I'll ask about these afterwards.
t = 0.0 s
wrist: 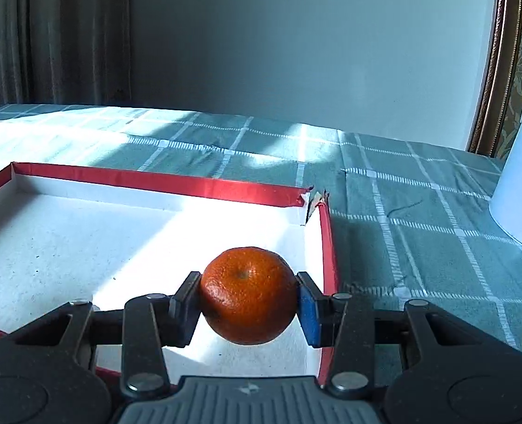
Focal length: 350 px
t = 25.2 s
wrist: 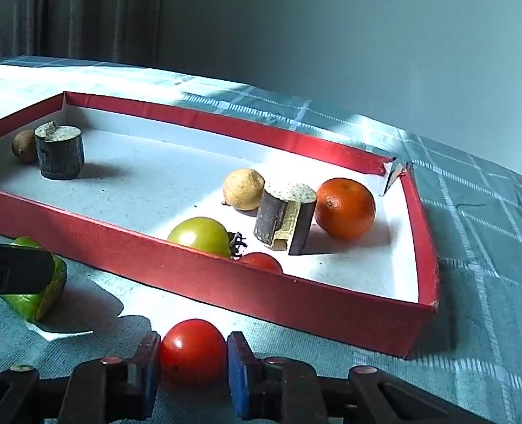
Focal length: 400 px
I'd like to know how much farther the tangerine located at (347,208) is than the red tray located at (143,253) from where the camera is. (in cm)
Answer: Around 7.5 centimeters
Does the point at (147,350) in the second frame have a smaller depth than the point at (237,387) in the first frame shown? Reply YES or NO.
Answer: NO
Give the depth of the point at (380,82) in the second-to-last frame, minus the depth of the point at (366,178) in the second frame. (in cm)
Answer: 57.3 centimeters
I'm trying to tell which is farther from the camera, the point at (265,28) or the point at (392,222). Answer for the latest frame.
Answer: The point at (265,28)
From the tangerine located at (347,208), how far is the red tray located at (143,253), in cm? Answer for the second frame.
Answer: Around 13.4 centimeters
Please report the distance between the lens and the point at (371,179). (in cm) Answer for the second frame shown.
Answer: Around 33.9 centimeters
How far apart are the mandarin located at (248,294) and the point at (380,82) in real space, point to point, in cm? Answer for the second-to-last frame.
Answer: Around 95.6 centimeters
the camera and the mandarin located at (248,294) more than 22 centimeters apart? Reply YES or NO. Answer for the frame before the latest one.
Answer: NO
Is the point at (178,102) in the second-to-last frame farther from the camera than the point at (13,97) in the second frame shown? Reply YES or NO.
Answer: YES
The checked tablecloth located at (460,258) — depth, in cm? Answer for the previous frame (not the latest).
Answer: Around 28.8 centimeters
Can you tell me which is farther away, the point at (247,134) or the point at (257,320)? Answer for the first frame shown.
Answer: The point at (247,134)
